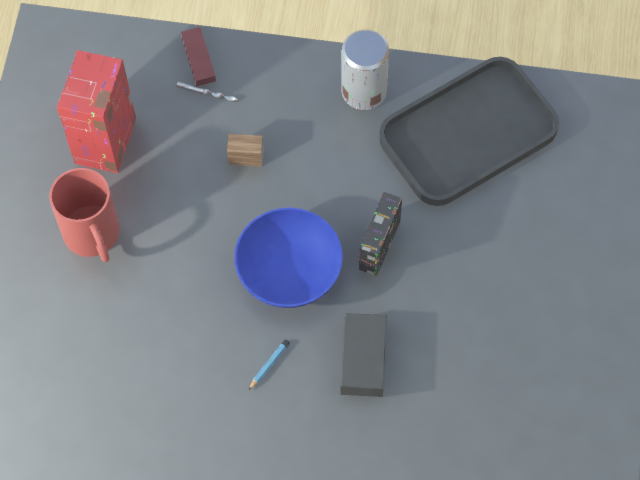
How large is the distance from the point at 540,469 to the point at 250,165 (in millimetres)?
593

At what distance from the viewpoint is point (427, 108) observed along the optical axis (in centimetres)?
236.9

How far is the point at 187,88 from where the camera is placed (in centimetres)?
238.3

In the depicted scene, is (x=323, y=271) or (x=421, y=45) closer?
(x=323, y=271)

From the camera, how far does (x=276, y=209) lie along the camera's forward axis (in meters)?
2.254

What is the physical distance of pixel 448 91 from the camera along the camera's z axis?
2380mm

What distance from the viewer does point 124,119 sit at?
230.1cm

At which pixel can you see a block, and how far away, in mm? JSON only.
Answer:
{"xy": [198, 56], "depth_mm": 2393}

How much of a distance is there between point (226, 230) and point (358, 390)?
0.306 meters

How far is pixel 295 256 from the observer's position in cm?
227.2

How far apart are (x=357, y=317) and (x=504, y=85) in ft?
1.428

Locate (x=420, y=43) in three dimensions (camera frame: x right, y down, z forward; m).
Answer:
(0.207, -0.404, 3.371)

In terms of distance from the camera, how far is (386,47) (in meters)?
2.274

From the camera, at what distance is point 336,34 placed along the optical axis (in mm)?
3382

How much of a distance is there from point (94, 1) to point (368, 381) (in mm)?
1528

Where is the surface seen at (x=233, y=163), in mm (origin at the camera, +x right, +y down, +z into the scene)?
(-123, -109, 2333)

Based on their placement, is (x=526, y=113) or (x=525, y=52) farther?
(x=525, y=52)
